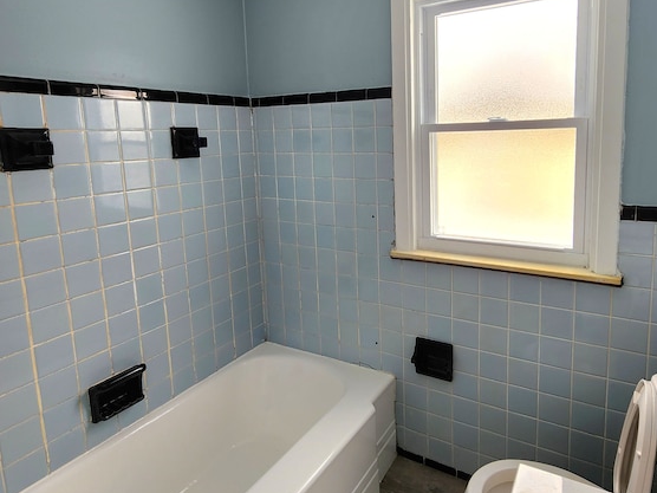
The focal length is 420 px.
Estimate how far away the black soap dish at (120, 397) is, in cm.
151.6
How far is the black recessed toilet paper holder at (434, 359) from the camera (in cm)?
175.8
